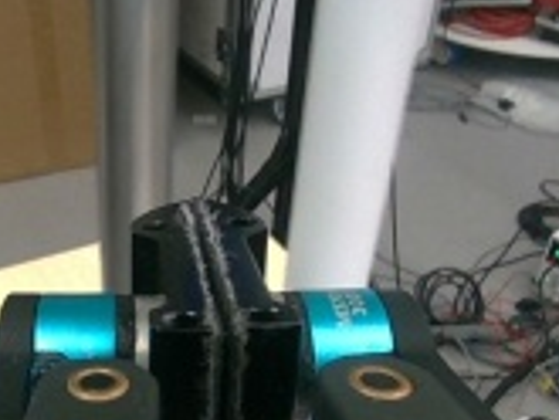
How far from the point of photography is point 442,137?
8.025 ft

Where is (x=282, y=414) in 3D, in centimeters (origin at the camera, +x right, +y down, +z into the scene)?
(0.0, 2.3, 8.4)

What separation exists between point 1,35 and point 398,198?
1.144 m

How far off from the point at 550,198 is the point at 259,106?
2.800 feet

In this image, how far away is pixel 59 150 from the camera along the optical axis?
2.013 metres

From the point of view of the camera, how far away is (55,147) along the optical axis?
6.567 feet

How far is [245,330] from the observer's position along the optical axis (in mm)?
81

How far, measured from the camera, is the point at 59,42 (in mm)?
1861

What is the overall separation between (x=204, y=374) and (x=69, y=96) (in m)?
1.980

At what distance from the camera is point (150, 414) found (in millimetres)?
64

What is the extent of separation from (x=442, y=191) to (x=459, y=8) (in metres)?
0.999

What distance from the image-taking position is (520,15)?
2.881m

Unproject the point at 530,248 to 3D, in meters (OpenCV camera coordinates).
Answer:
(0.589, 0.097, 1.961)

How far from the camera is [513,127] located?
253.5 cm

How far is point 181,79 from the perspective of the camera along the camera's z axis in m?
2.581

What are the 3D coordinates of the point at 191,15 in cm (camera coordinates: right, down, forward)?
(-29.1, -63.2, 240.6)
